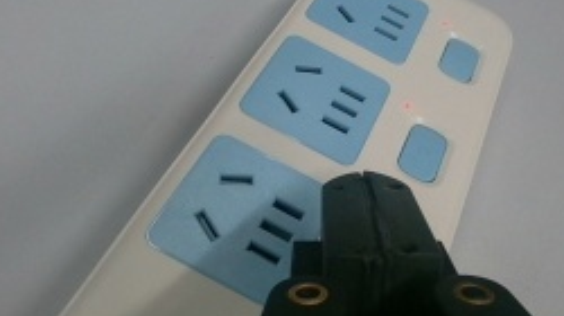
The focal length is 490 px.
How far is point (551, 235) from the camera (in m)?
0.171
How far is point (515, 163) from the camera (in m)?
0.183
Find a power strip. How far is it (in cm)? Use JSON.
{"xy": [364, 91], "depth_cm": 14.2}
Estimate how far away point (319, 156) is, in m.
0.127
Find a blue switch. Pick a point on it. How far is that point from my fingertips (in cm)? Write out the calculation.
Where the fingertips would meet: pixel (357, 215), depth ≈ 11.4 cm
Blue switch: pixel (423, 147), depth ≈ 13.8 cm
Ahead = object depth − fingertip depth = 13.8 − 11.4 = 2.4 cm
Right of the fingertips ≈ 2.0 cm
Down from the fingertips ≈ -1.7 cm
Distance = √(ahead² + right² + down²) = √(2.4² + 2.0² + (-1.7)²) = 3.6 cm
